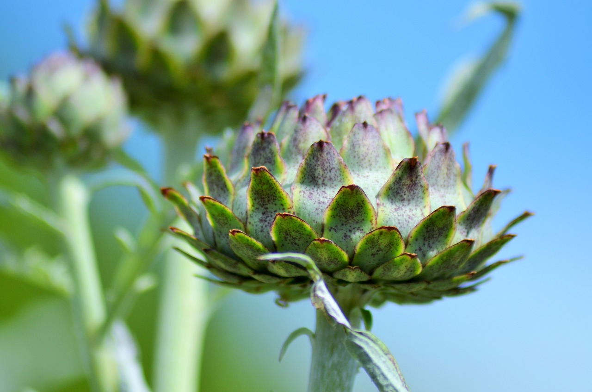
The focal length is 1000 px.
* **depth to the artichoke at 343,208:** 23.6 centimeters
* **the artichoke at 343,208 span:** 9.0 centimeters
